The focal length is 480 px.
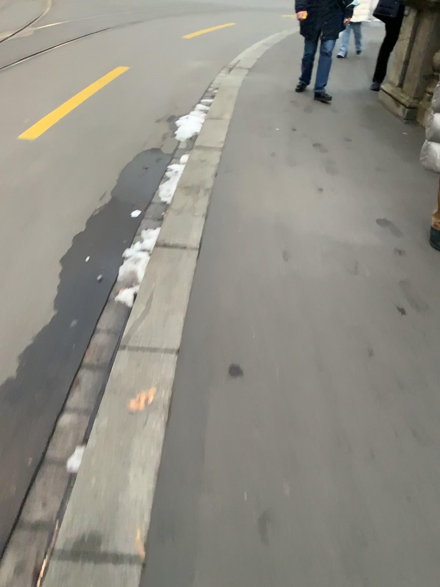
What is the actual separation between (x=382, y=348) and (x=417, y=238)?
104 cm

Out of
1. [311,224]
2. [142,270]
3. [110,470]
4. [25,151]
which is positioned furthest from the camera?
[25,151]

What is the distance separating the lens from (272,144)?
3.99 metres

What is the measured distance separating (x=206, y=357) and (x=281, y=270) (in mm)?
743

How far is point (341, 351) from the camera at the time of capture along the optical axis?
1956mm

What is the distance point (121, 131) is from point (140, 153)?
2.00 ft

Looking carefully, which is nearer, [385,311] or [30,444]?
[30,444]

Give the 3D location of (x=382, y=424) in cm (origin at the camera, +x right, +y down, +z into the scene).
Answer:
(56, 47, 165)

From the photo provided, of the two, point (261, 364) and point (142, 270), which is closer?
point (261, 364)

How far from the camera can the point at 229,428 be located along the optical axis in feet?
5.29

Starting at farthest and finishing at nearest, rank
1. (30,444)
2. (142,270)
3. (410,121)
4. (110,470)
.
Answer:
(410,121)
(142,270)
(30,444)
(110,470)

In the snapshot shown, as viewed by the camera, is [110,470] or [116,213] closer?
[110,470]

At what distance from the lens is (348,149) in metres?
3.97

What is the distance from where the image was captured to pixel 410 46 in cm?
448

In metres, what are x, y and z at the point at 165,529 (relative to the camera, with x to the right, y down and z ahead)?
(-0.15, 0.66, 1.32)

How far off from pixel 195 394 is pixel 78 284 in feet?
3.25

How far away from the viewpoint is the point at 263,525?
4.42ft

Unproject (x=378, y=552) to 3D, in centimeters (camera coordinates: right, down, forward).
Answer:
(43, 71, 129)

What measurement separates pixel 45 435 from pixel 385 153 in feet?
11.1

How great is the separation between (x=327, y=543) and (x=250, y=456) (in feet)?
1.10

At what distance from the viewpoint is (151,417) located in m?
1.65

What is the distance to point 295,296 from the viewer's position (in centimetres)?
225

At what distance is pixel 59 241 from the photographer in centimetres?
274
